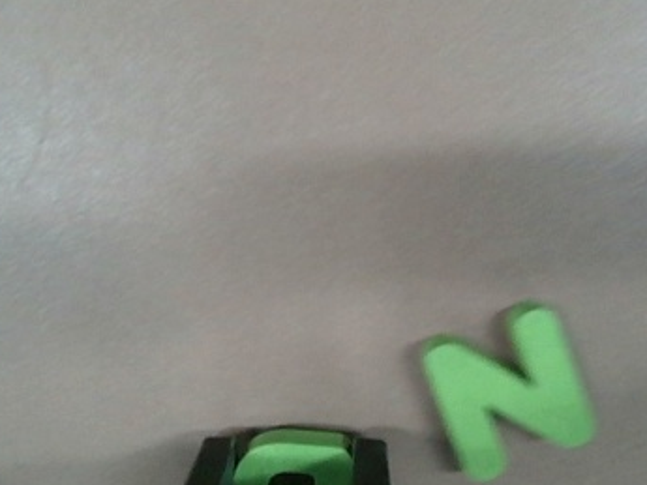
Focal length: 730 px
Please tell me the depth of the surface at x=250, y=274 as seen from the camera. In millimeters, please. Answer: I'd say 161 millimeters.
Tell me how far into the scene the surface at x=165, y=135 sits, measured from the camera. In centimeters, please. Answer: The depth is 15.8 centimeters.
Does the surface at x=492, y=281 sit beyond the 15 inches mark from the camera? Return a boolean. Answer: False
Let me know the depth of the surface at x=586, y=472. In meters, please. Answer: It's about 0.164 meters away.
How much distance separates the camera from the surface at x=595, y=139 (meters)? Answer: The camera is 0.156 meters from the surface at x=595, y=139.
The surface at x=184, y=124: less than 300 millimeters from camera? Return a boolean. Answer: True
